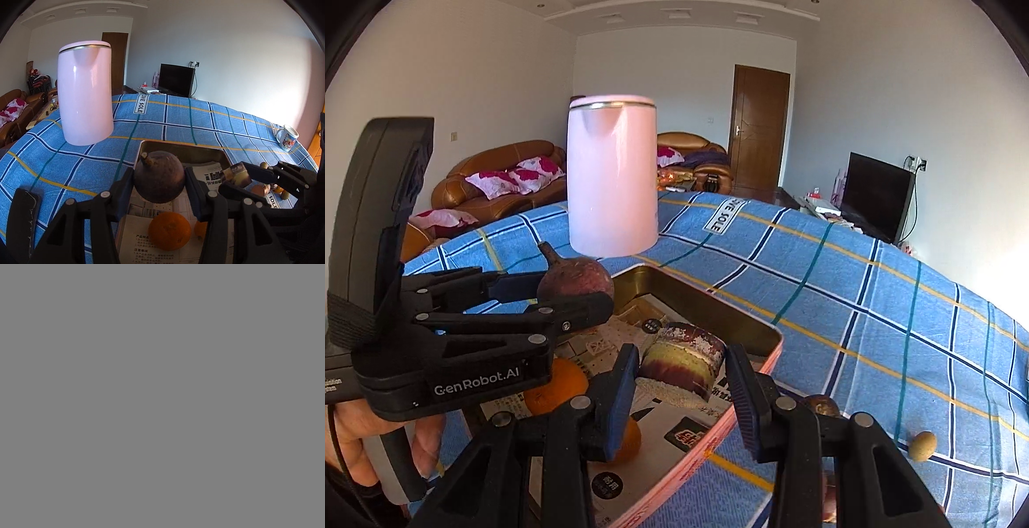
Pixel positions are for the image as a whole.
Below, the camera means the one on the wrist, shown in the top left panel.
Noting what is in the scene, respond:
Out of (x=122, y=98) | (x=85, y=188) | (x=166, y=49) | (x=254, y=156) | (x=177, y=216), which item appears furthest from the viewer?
(x=166, y=49)

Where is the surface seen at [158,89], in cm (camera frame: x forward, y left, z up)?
(213.0, 1.6, 89.8)

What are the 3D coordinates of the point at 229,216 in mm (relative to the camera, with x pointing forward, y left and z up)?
(60, -47, -51)

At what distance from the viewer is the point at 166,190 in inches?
3.64

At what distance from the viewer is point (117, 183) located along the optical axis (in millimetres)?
90

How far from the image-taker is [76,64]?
0.152 meters

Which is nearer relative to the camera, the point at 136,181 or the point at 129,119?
the point at 136,181

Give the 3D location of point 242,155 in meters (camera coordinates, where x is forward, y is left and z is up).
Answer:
(0.277, -0.226, -0.044)

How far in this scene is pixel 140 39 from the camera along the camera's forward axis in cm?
258.3

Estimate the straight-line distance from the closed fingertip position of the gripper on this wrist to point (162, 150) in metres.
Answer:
0.085

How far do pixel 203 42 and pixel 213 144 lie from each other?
1714mm

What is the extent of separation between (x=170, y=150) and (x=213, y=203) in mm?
150

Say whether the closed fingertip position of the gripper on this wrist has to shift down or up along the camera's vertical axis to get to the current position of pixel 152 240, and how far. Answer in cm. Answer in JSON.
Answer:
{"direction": "down", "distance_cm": 6.7}

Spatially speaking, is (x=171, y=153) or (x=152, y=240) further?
(x=171, y=153)

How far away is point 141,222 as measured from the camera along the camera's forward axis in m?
0.129

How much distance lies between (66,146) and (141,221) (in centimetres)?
22.2

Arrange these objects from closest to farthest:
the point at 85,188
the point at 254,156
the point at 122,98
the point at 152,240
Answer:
the point at 152,240
the point at 85,188
the point at 254,156
the point at 122,98

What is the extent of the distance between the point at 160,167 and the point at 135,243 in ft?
0.338

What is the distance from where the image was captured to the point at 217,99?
1.391 m

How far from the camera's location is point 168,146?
0.686ft

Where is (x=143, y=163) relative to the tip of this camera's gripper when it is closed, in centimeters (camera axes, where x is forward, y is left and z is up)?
(-3.4, 1.2, 1.6)

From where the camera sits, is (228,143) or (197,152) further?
(228,143)

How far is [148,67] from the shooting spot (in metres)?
2.594

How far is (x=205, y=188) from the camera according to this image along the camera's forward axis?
0.083 m

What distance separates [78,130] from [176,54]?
2141 mm

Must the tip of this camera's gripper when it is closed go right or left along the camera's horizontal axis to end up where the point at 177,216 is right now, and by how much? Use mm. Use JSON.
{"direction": "right", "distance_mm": 20}

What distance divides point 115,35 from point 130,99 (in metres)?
4.279
